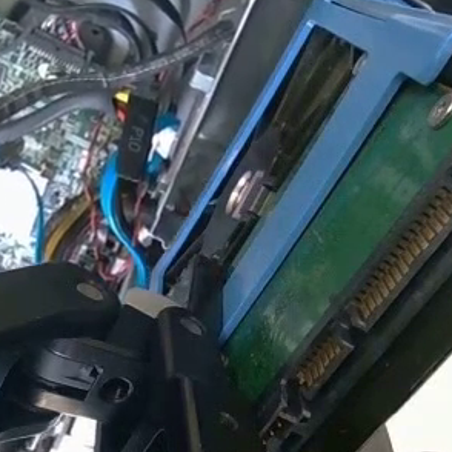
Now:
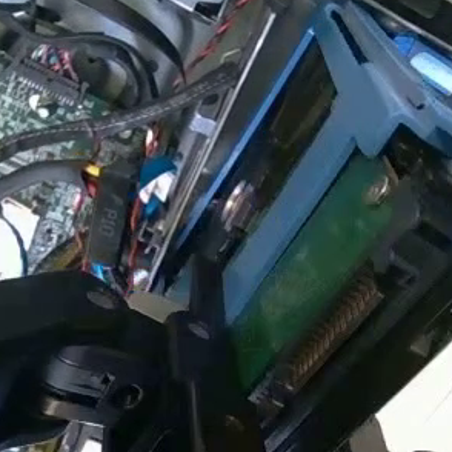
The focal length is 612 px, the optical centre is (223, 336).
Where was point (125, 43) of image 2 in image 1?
[127, 11]
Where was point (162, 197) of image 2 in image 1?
[164, 154]
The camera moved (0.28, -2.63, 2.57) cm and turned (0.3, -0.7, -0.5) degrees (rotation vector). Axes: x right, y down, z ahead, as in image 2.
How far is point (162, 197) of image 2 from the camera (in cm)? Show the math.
In image 1: (164, 154)
Lens distortion: small
With the camera's turn undone = (164, 154) rotated by (-0.3, 0.7, 0.5) degrees = (173, 157)
Shift in y = 157 - 197 = -40 px
Pixels from centre = 157 - 336 = -179 px
Depth = (focal length * move down - pixels from centre * move ahead) / shift = (612 * (-2.63) - (-179) * 2.57) / (-40) = (-1609.56 - (-460.03)) / (-40) = -1149.53 / (-40) = 28.7 cm
